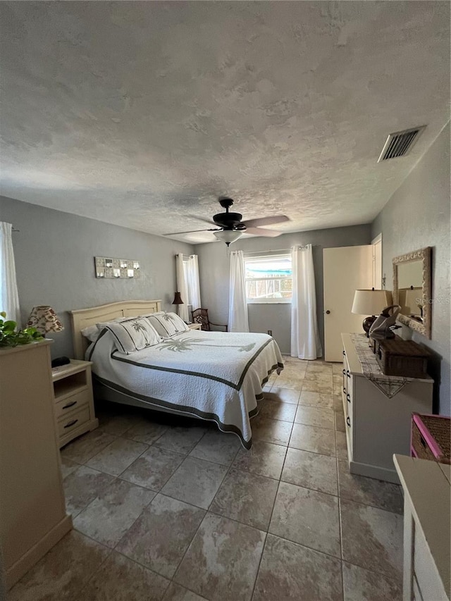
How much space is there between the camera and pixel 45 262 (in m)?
2.65

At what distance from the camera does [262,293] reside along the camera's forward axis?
16.3 feet

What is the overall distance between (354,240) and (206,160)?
3.38m

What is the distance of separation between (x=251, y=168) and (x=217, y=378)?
1813mm

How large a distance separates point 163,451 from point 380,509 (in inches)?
65.7

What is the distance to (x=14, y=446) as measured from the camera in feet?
4.06

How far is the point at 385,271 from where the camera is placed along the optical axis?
9.51 ft

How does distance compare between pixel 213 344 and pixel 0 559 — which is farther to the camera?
pixel 213 344

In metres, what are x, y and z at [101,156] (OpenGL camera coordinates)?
(-0.86, 1.00, -1.65)

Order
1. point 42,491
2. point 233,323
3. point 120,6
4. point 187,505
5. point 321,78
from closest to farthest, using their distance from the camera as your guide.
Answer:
point 120,6 → point 321,78 → point 42,491 → point 187,505 → point 233,323

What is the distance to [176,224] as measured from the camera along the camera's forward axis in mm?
3527

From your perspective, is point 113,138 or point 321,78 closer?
point 321,78

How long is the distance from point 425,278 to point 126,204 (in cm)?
283

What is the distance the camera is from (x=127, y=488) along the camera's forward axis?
1.76 metres

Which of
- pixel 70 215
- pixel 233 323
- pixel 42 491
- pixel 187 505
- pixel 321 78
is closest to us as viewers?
pixel 321 78

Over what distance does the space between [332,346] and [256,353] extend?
6.96 ft

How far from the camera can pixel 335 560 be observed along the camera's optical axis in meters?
1.27

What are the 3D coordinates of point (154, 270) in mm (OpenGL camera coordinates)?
(-1270, 543, -4273)

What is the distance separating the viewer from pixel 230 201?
8.38 ft

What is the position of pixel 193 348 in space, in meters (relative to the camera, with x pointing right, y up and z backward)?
(-0.39, -0.59, -2.92)

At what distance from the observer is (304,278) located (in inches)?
174

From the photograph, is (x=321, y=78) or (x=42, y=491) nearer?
(x=321, y=78)

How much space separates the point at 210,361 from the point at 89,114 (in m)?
2.03
